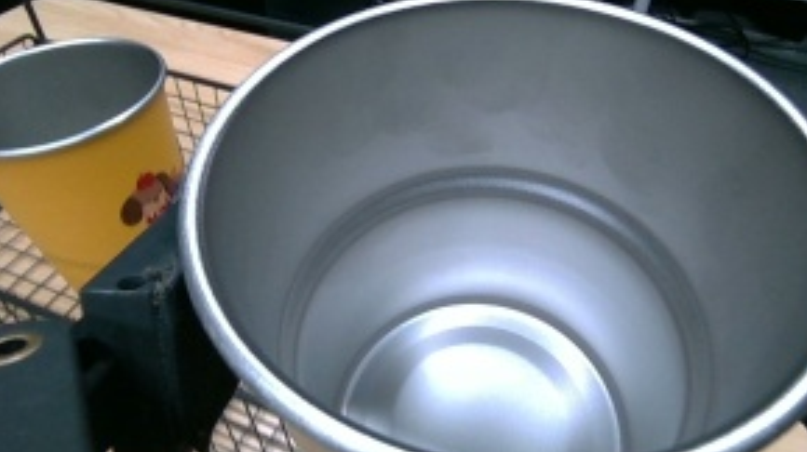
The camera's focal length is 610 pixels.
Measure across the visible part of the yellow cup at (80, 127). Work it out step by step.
Actual span ≈ 8.4 cm
Opposite edges: (0, 203), (157, 56)
Span in the image = √((157 - 0)² + (203 - 56)²) = 215 px
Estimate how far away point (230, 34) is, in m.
0.510
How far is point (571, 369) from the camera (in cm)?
11.8
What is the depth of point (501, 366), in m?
0.120
